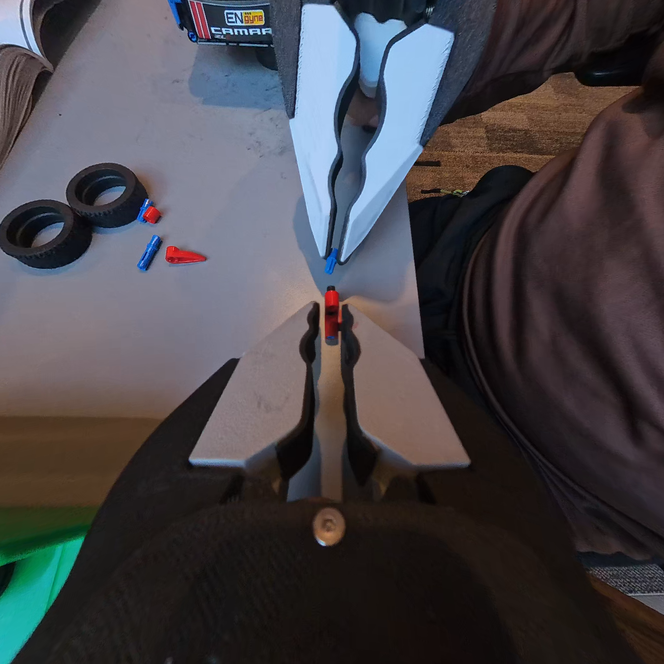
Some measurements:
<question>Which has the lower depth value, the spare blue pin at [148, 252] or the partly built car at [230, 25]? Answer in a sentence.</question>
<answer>The closer one is the spare blue pin.</answer>
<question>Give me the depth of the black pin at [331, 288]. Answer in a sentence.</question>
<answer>The depth is 0.152 m.</answer>
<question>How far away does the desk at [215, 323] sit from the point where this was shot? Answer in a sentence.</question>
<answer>It's roughly 0.166 m from the lens.</answer>
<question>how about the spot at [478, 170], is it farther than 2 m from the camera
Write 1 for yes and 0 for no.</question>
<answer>0</answer>
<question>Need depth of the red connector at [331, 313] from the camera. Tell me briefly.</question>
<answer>0.148 m, roughly.</answer>
